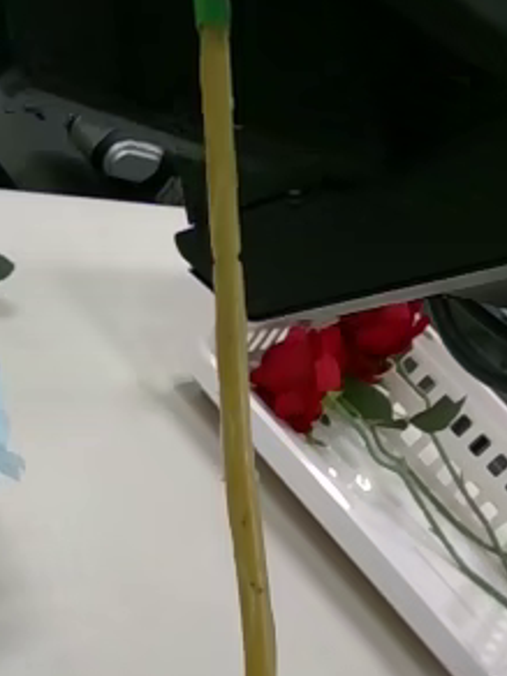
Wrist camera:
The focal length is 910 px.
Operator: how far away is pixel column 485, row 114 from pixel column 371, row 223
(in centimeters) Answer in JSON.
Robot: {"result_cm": 2.4}
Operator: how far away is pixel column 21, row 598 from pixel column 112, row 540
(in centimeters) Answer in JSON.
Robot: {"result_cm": 8.3}
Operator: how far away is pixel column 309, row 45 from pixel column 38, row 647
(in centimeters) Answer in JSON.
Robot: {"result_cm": 35.2}
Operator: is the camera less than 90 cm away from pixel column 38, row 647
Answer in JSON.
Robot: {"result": true}
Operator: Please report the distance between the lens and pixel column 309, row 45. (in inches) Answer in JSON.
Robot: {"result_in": 4.9}
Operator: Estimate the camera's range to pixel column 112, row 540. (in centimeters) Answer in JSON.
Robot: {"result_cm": 50.0}
